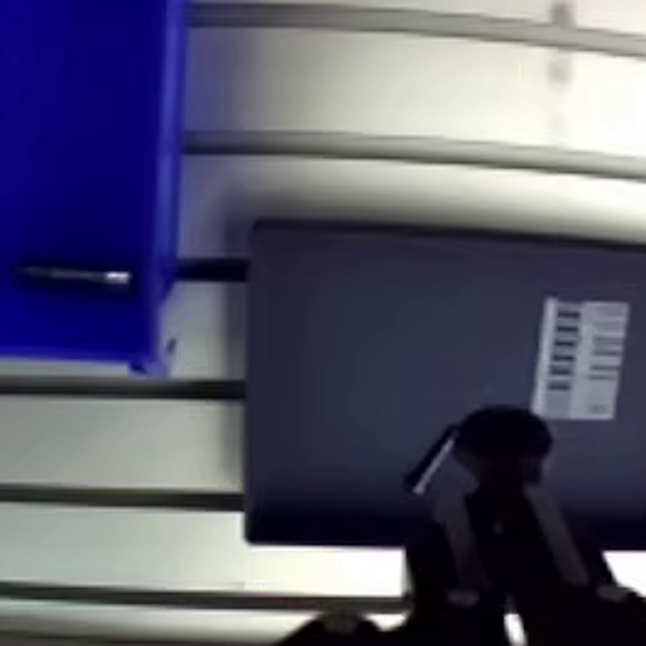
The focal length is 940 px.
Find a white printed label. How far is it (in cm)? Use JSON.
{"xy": [581, 329], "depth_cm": 37.0}
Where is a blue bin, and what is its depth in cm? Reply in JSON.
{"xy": [23, 64], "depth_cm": 32.6}
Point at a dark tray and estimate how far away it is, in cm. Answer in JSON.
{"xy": [404, 316], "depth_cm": 36.7}
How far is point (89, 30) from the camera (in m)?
0.323
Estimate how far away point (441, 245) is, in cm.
33.8
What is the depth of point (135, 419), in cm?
38.5
